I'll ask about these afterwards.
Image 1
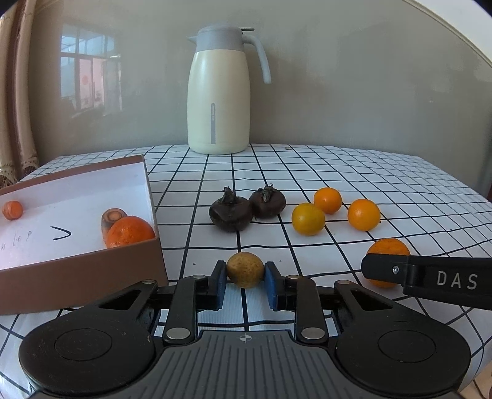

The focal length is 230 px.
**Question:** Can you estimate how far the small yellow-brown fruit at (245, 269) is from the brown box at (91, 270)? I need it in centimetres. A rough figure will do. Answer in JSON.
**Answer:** {"answer_cm": 10}

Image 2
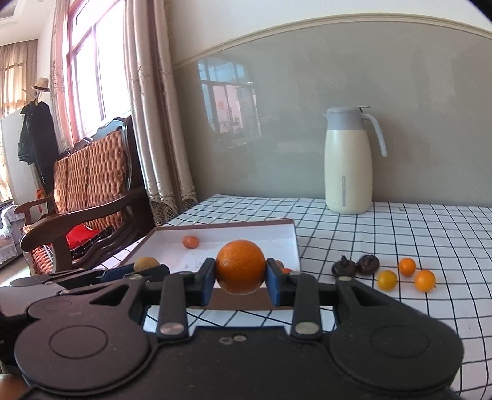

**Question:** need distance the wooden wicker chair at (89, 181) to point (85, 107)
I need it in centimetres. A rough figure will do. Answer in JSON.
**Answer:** {"answer_cm": 87}

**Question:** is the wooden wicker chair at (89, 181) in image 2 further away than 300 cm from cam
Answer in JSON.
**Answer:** {"answer": false}

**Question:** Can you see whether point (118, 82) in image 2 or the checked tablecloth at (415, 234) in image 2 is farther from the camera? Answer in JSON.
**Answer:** {"answer": "point (118, 82) in image 2"}

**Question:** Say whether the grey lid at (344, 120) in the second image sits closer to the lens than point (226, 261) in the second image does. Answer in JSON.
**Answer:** {"answer": false}

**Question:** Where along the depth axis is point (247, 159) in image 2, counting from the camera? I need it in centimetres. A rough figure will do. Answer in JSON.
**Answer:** {"answer_cm": 77}

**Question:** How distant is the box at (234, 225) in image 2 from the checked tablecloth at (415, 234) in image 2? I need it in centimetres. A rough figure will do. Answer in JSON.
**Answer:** {"answer_cm": 41}

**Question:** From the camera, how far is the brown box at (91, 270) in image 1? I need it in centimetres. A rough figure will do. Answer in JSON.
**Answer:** {"answer_cm": 12}

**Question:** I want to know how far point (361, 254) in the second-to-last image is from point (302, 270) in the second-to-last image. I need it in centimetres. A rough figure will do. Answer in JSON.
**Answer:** {"answer_cm": 6}

